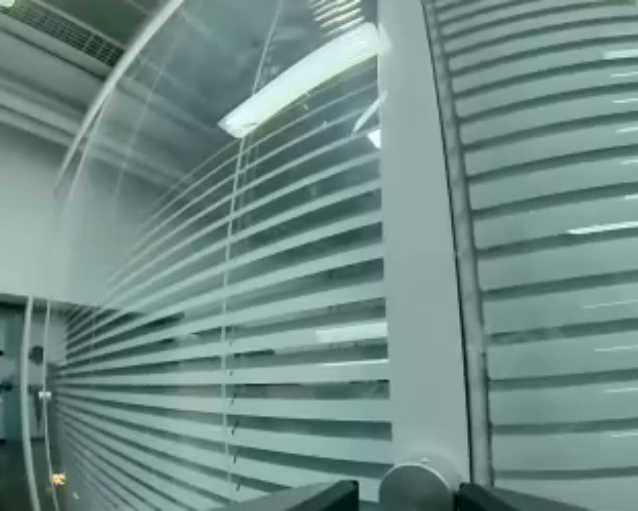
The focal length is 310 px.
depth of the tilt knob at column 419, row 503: 8.1 cm
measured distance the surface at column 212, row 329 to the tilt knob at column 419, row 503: 22.5 cm
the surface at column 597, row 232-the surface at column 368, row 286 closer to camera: the surface at column 597, row 232
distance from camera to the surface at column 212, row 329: 26.7 cm
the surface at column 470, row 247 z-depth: 13.1 cm
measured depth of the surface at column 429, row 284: 11.7 cm
